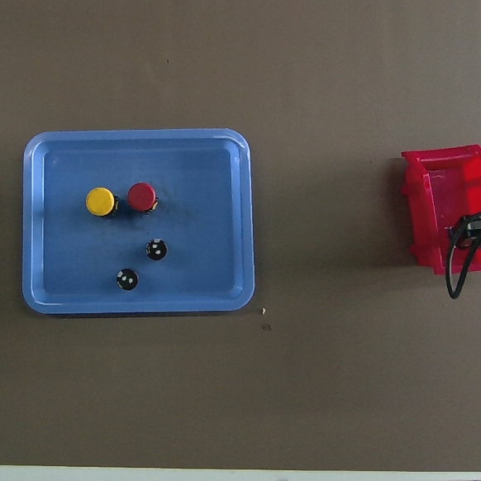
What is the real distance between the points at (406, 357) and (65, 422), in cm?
50.3
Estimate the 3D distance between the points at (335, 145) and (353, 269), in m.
0.189
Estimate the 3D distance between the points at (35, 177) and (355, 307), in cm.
51.1
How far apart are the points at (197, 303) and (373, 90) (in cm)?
42.5
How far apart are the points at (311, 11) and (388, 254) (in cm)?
39.3
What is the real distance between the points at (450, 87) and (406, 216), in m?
0.217
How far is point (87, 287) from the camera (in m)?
0.840
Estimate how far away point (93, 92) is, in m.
0.877
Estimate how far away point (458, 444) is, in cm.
81.3
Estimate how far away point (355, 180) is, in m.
0.853
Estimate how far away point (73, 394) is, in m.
0.820
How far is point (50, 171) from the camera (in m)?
0.854
